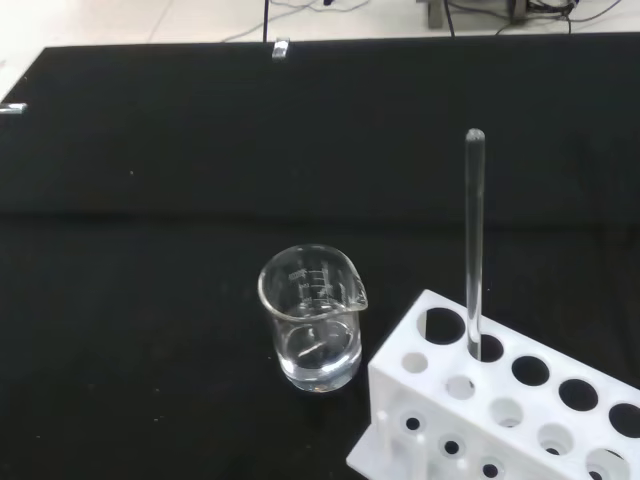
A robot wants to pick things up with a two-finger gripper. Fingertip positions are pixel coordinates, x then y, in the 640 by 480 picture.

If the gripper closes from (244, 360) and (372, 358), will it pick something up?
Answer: No

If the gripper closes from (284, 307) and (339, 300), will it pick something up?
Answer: No

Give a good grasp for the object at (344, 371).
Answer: [[250, 316], [376, 295]]

